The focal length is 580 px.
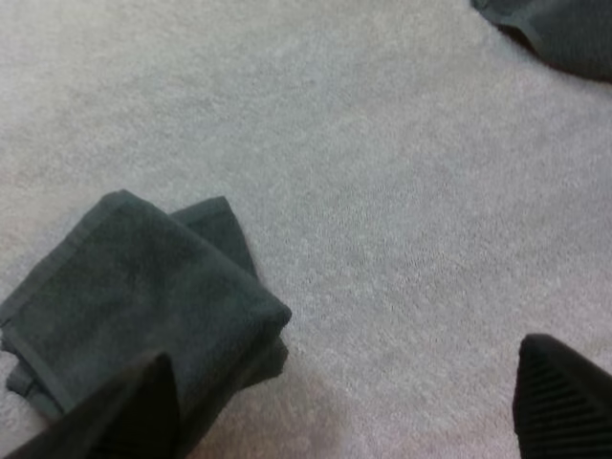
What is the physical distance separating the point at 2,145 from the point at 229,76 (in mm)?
198

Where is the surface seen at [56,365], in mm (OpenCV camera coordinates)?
(-168, 81, 378)

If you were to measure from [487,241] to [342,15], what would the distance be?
0.830 feet

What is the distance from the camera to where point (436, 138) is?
494mm

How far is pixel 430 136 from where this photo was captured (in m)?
0.495

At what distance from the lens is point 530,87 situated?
20.26 inches

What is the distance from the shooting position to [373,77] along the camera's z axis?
1.701ft

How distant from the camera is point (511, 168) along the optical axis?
48.2 cm

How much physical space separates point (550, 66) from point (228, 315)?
0.366 m

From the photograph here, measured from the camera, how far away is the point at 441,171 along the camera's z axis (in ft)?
1.578

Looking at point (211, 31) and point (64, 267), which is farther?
point (211, 31)

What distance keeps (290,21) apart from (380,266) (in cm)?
25.3

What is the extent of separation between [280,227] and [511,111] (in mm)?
224

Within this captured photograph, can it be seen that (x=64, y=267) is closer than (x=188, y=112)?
Yes

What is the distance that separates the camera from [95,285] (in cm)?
40.1

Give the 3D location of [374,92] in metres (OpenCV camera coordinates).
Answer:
(0.049, -0.130, 0.512)

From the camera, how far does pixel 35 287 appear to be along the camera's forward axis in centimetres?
40.2

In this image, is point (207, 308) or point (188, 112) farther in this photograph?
point (188, 112)

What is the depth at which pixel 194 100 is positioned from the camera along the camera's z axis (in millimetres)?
507

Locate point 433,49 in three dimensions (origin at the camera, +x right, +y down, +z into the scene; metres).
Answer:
(0.104, -0.173, 0.532)

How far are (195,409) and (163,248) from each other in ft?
0.372
